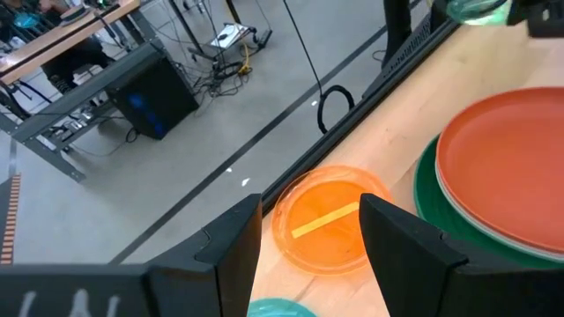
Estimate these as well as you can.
Query: Which ways, and how much each, should the gripper shift so its fingertips land on the orange plate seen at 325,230?
Result: Right 41 mm, then down 149 mm, then forward 212 mm.
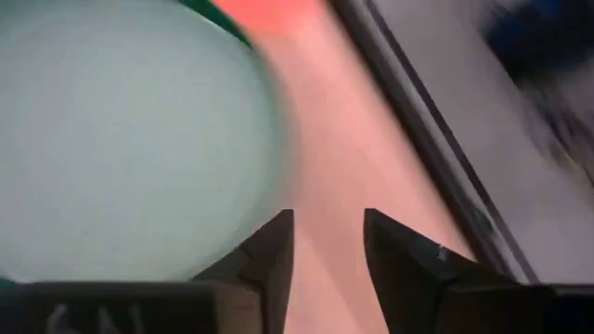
Query: Which ways, and how much each, should the gripper shift so its fingertips land on the mint plate seen at 121,139?
Result: Left 126 mm, then up 5 mm, then forward 92 mm.
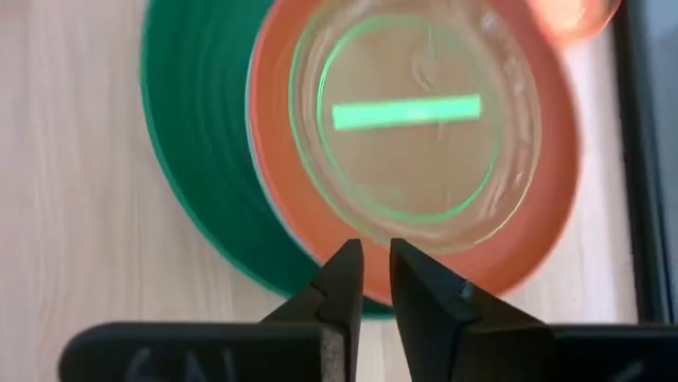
Query: Which ways, and how much each, should the gripper shift so its fingertips land on the translucent lime green plate seen at 413,117?
Result: Right 33 mm, then up 26 mm, then forward 113 mm.
